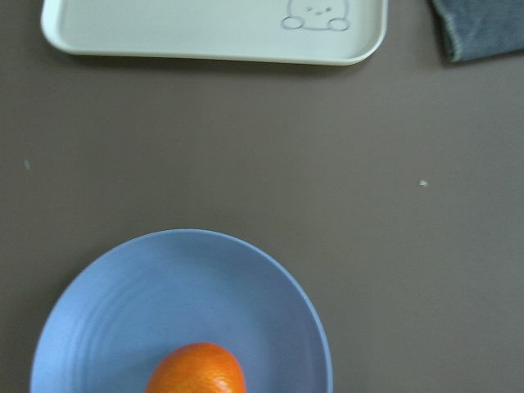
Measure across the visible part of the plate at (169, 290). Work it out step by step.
Actual size ≈ 17.8 cm
Opposite edges: (51, 311), (314, 311)
Apparent size = 314 − 51 = 263 px
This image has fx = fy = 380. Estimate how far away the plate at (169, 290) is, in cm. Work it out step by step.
Distance from the camera = focal length × actual size ÷ apparent size = 380 × 17.8 ÷ 263 = 25.7 cm
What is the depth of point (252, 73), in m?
0.301
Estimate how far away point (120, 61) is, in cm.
30.8
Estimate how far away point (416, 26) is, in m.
0.302
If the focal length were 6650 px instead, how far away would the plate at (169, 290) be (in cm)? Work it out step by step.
Distance from the camera = focal length × actual size ÷ apparent size = 6650 × 17.8 ÷ 263 = 450.1 cm
